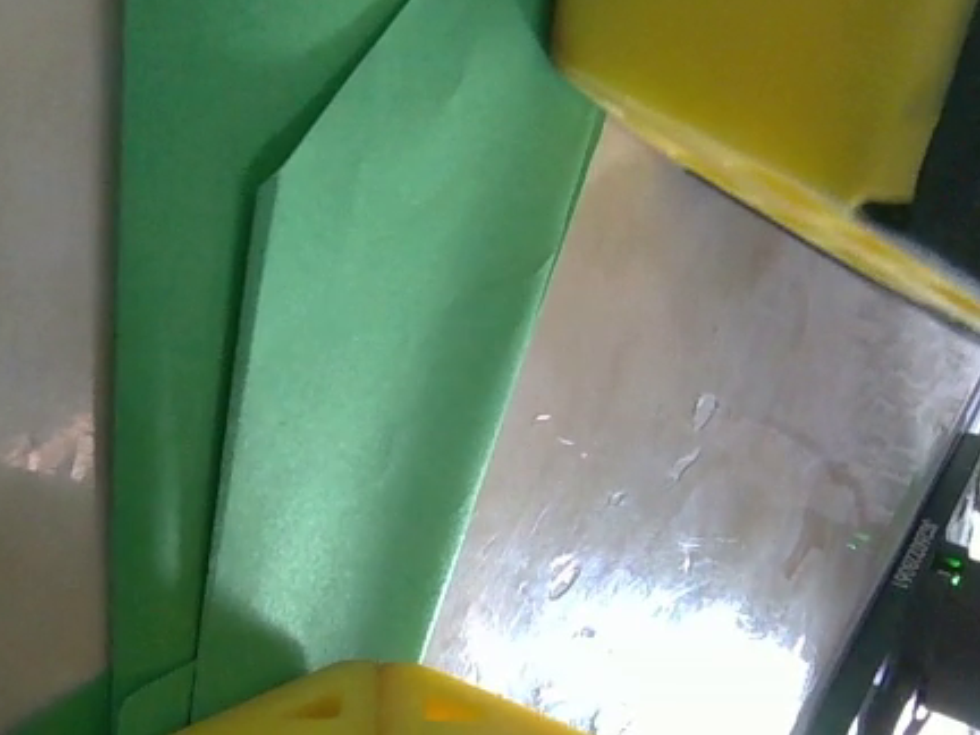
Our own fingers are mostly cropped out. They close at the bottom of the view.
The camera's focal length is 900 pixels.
**Question:** Find the gripper-frame vertical offset from the pointing axis to the folded paper near [364, 332].
**Answer:** 0.039 m up

**Question:** Distance from the jaw tips to the folded paper near [364, 332] along the approach axis?
**Answer:** 0.010 m

